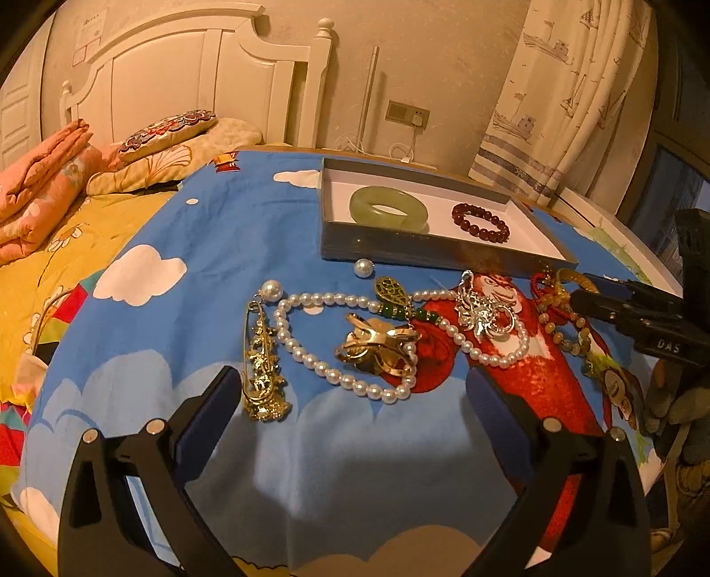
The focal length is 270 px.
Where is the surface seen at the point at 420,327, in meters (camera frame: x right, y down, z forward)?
(0.043, 0.023, 0.172)

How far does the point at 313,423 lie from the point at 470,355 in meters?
0.105

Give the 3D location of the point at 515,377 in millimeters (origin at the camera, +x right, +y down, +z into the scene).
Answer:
(106, 55, 150)

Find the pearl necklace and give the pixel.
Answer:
[309, 351]

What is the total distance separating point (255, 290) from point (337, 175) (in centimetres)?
21.3

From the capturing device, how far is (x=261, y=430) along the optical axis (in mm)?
107

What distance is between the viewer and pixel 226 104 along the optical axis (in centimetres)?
82.6

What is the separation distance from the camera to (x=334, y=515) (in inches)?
3.36

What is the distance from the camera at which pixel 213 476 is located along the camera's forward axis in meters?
0.085

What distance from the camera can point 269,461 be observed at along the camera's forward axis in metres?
0.097

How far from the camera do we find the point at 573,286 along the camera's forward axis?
0.261 meters

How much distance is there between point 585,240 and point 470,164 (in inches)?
31.82

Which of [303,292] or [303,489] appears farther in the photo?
[303,292]

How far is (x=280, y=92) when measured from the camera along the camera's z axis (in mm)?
819

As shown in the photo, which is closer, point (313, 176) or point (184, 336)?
point (184, 336)

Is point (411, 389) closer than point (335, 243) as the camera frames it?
Yes

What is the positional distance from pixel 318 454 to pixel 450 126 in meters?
1.236

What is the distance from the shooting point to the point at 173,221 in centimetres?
20.4
